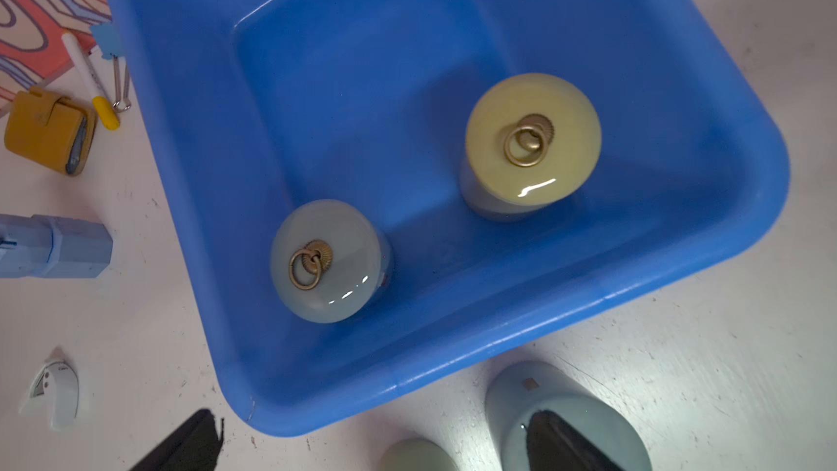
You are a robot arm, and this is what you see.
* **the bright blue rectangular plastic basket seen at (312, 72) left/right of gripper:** left
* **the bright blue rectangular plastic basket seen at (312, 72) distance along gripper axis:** 315 mm
